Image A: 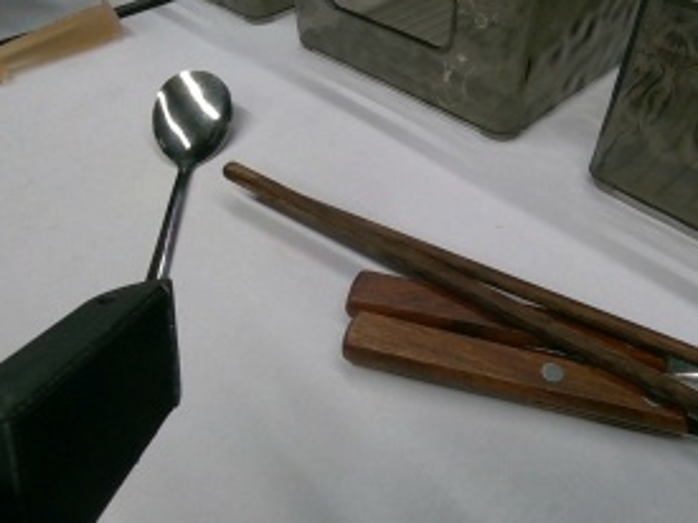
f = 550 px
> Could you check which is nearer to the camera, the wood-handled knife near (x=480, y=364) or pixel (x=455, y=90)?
wood-handled knife near (x=480, y=364)
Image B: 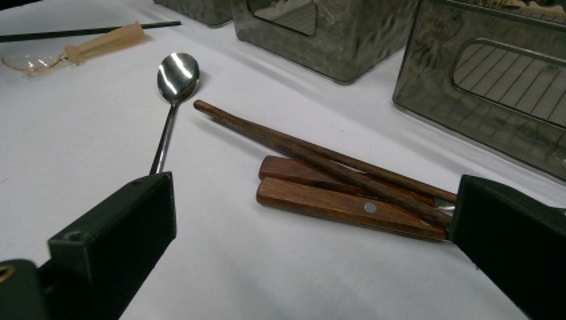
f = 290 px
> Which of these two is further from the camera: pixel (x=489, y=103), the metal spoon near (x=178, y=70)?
metal spoon near (x=178, y=70)
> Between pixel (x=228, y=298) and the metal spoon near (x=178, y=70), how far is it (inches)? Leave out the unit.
7.5
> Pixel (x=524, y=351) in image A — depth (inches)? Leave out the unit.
6.2
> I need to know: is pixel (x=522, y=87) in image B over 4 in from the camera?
Yes.
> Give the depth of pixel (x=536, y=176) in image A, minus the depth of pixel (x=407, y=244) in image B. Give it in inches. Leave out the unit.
3.2
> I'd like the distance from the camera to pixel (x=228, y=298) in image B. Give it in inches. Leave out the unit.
5.2
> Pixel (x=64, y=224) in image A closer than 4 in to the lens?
No.
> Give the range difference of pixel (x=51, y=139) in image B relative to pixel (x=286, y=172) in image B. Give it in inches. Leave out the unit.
2.0
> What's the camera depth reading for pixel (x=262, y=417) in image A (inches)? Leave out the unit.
6.3
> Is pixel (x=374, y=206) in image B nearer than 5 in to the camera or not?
No.
